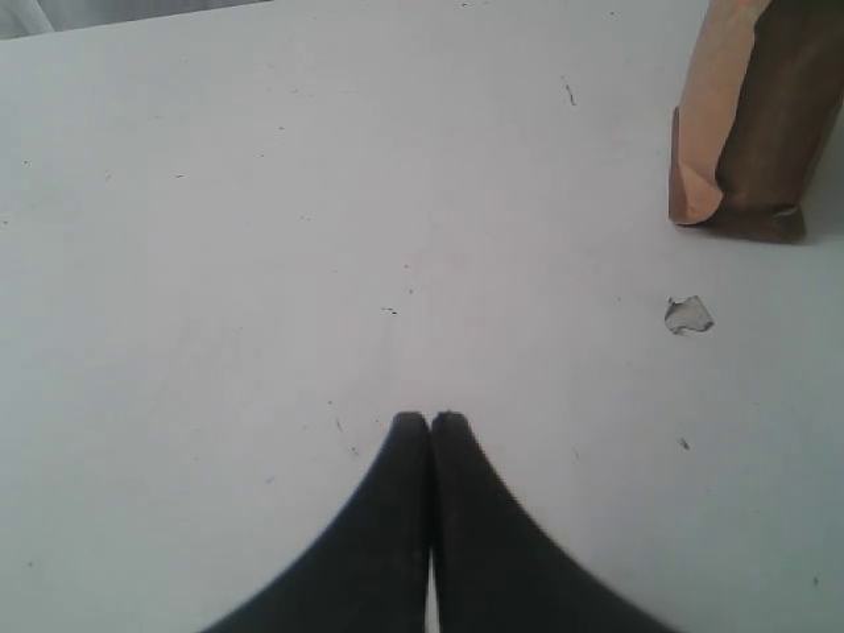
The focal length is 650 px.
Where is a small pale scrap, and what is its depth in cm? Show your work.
Pixel: (687, 315)
Edges: (664, 317), (709, 313)
Apparent size = √((709 − 664)² + (317 − 313)²) = 45 px
True size ≈ 2.0 cm
Depth = focal length × true size / apparent size = 650 × 2.0 / 45 = 28.9 cm
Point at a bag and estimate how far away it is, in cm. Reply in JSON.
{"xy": [760, 102], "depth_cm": 28.6}
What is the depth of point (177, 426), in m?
0.283
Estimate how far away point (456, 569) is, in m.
0.071
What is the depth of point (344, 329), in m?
0.314
